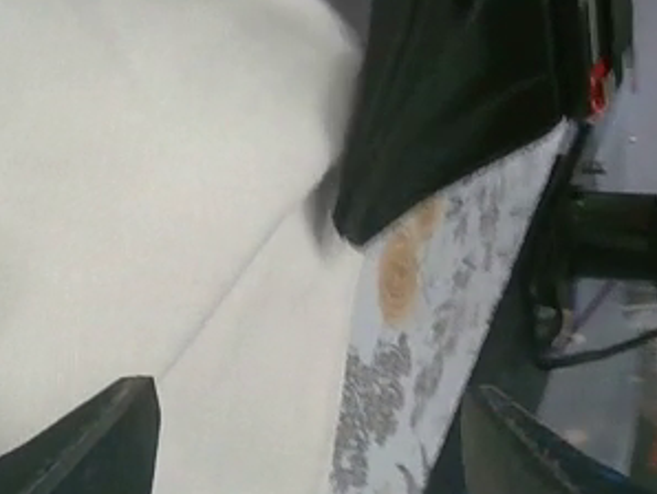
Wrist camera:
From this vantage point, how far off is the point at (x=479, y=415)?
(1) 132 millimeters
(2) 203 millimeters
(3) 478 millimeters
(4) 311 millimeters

1

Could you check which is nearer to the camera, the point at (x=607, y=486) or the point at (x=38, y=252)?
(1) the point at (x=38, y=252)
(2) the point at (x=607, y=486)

2

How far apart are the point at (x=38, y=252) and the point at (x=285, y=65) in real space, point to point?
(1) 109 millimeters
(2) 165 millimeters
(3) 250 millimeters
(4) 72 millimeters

1

